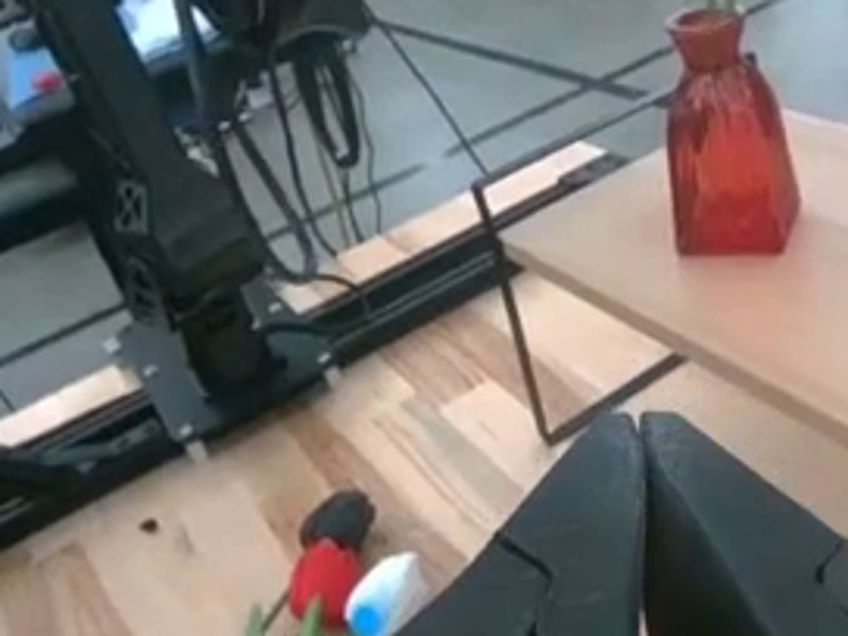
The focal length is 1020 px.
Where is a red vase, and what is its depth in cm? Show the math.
Location: (734, 182)
Endpoints: (718, 11), (741, 253)
Size in the image = √((741 − 718)² + (253 − 11)²) = 243 px
Actual size ≈ 11.2 cm
Distance = focal length × actual size / size in the image = 1020 × 11.2 / 243 = 47.0 cm
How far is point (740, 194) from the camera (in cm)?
47.2
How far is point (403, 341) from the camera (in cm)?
77.9
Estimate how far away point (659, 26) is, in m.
3.954
